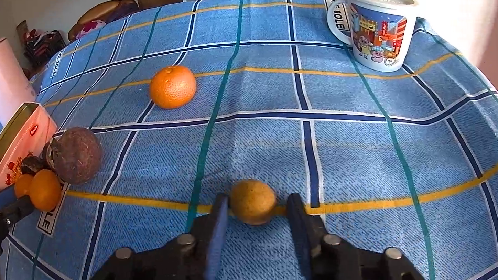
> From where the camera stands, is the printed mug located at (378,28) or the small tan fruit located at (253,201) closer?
the small tan fruit
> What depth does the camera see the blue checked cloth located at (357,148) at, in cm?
approximately 14.8 cm
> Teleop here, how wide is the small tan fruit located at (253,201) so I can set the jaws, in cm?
approximately 2.6 cm
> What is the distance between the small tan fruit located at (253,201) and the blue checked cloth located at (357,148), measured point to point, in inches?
approximately 3.6 in
